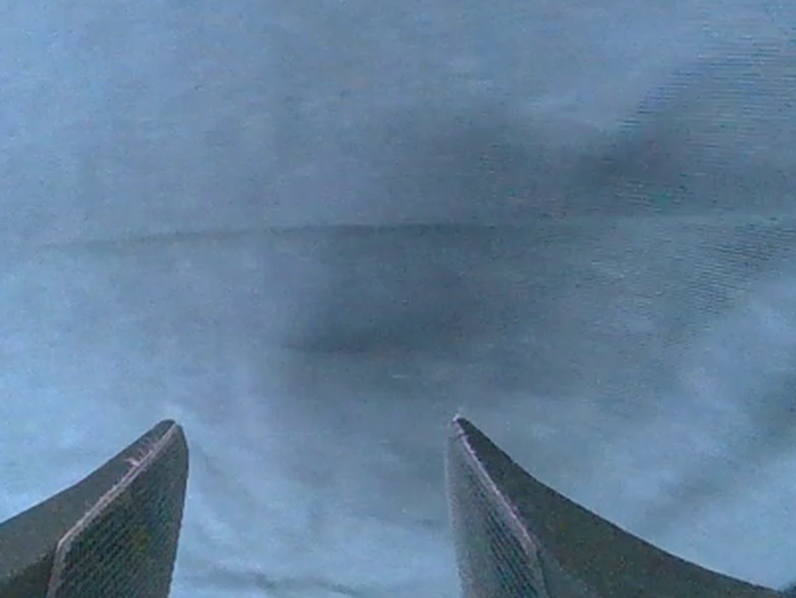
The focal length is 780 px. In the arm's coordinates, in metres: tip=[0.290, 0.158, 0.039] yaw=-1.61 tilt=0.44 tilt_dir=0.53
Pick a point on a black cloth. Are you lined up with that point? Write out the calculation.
Black cloth: pixel (338, 116)
Spot straight below the gripper: (341, 376)
Offset right in the image ≈ 0.001 m
Offset up in the image ≈ 0.057 m
Image right, in the arm's axes = (cos(yaw), sin(yaw)) = (cos(-1.61), sin(-1.61)) = (-0.039, -0.999)
Image up, in the arm's axes = (-sin(yaw), cos(yaw)) = (0.999, -0.039)
Move = offset right · image right + offset up · image up = 0.001 · (-0.039, -0.999) + 0.057 · (0.999, -0.039) = (0.057, -0.003) m
New position = tip + move = (0.290, 0.158) + (0.057, -0.003) = (0.347, 0.155) m
Length of the move = √(0.057² + (-0.003)²) = 0.057 m
Lined up (within 0.02 m)? 0.057 ≥ 0.02, so no
